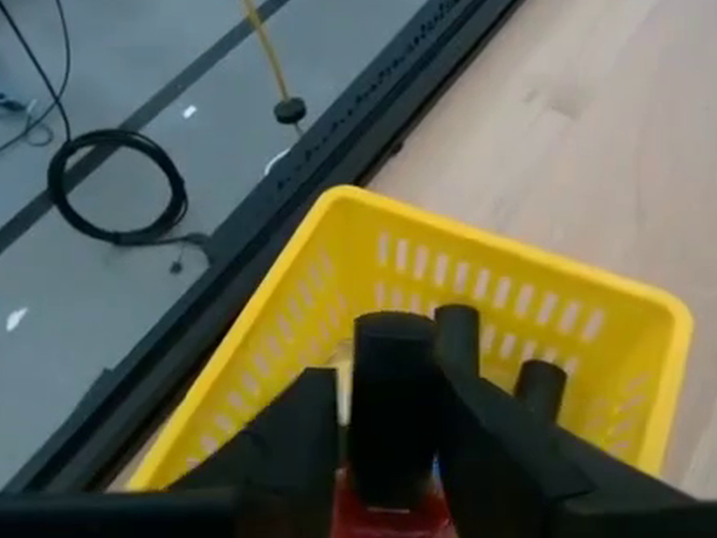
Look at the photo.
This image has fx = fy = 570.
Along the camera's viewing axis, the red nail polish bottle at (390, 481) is ninety-six millimetres out.
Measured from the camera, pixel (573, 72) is two hundred eighty-eight millimetres away.
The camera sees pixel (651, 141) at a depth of two hundred sixty millimetres.
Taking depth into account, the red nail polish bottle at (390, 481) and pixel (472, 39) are two hundred fifty-four millimetres apart.
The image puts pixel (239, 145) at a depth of one thousand four hundred forty-one millimetres.
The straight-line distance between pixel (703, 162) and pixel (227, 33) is one thousand six hundred ninety-two millimetres.
